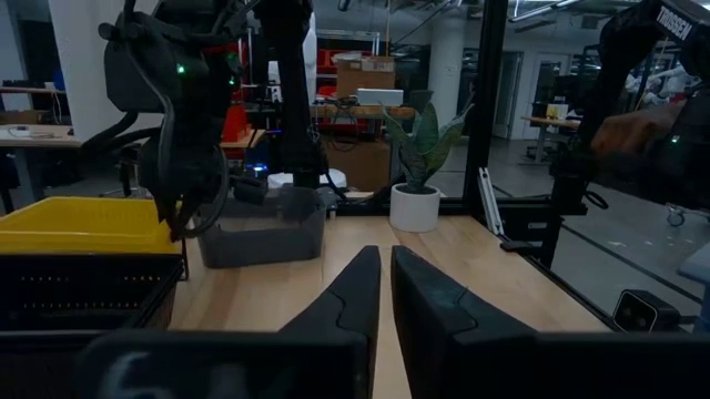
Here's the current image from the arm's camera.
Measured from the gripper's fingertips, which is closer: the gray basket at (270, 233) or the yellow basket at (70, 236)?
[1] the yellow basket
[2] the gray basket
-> [1]
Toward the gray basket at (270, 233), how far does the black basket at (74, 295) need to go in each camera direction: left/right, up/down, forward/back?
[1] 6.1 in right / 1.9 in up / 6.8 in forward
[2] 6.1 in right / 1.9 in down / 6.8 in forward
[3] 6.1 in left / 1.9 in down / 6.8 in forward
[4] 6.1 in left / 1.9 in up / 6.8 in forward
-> [1]
